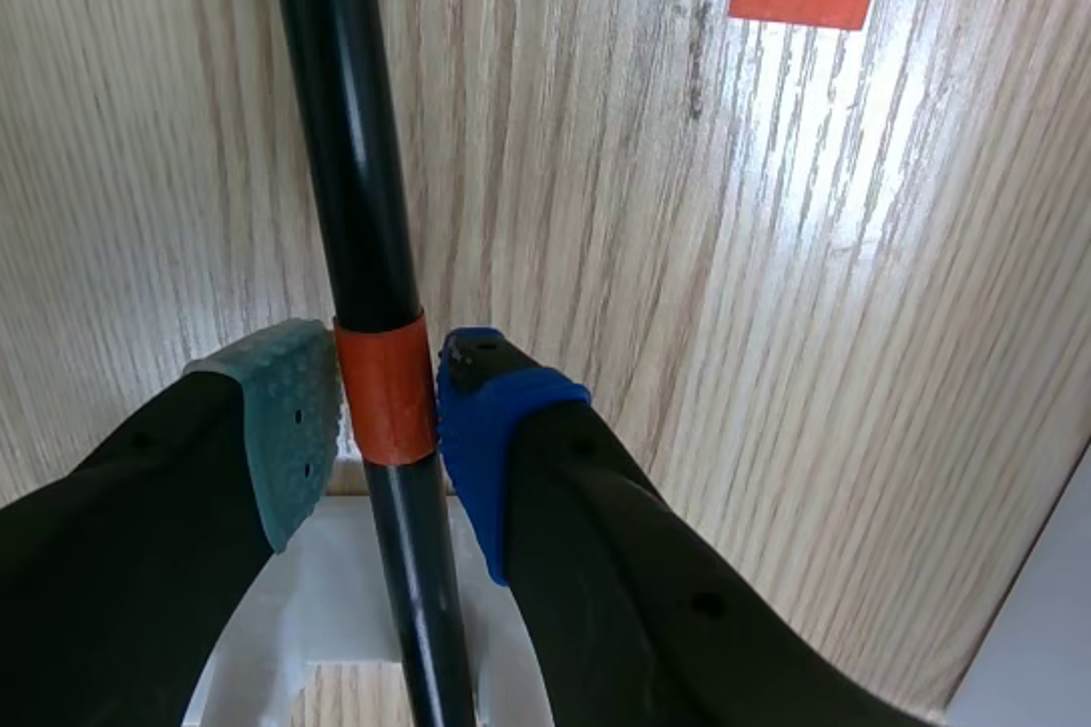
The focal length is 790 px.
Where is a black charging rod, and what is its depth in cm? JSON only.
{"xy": [332, 117], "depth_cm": 9.1}
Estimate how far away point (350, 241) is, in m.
0.096
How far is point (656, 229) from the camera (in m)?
0.127
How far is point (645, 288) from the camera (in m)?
0.133
